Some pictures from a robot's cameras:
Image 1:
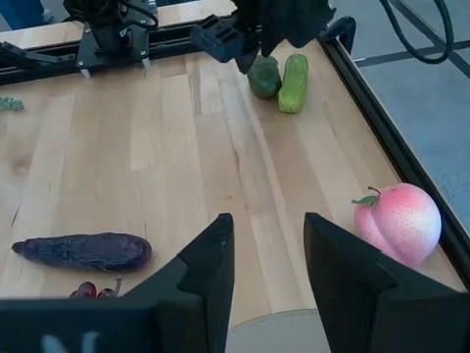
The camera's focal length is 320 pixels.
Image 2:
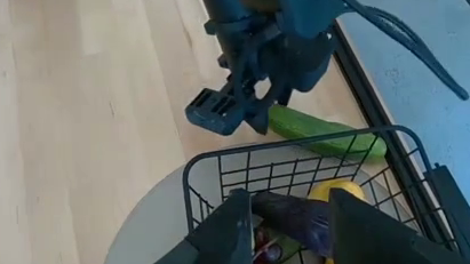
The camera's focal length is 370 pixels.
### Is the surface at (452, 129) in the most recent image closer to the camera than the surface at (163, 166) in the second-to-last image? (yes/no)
no

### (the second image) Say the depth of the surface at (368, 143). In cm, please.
43.9 cm

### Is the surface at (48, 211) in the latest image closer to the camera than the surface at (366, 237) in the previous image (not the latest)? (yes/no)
no

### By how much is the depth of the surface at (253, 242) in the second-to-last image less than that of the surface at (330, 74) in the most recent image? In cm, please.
16.7 cm

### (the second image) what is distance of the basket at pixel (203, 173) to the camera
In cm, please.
45.3 cm

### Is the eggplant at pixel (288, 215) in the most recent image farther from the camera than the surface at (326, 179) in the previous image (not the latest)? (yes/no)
no

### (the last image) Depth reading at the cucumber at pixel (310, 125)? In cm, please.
44.9 cm

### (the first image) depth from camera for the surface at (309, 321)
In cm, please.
30.0 cm

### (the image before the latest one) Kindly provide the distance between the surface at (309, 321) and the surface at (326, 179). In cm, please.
17.1 cm

